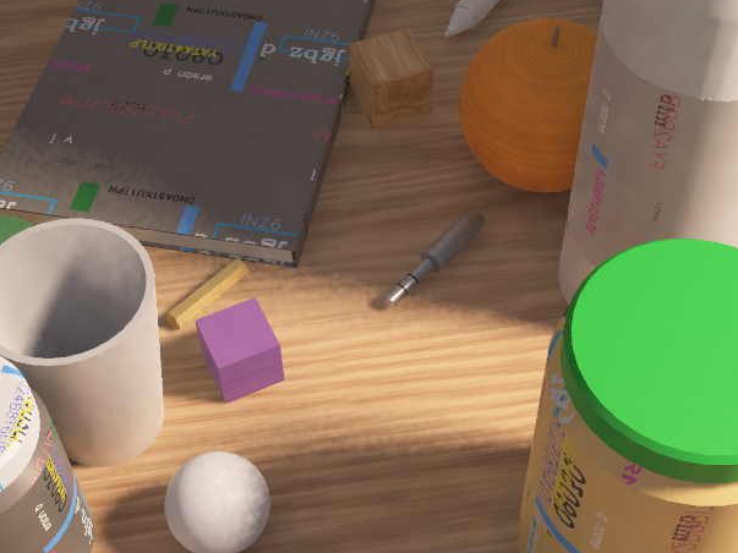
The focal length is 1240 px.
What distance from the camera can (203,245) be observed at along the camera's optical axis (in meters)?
0.574

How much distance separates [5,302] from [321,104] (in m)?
0.205

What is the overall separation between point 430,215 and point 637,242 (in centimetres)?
12.6

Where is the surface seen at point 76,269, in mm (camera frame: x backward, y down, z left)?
(-488, -3, 114)

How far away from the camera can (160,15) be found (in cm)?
65.8

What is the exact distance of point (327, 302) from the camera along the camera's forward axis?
559 millimetres

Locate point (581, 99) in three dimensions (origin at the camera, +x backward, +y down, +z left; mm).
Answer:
(-540, -77, -93)

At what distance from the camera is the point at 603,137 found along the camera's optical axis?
46.7cm

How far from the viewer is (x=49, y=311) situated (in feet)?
1.631

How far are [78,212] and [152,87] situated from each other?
0.085 metres

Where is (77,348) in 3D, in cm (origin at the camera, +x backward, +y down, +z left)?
(-51.8, 3.0, 12.0)

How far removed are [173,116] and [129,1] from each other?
0.298ft

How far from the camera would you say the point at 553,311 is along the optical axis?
1.817ft

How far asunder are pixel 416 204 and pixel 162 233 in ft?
0.393

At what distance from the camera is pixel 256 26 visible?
651 millimetres

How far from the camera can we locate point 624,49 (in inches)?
16.90

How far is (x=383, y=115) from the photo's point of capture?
0.617 meters
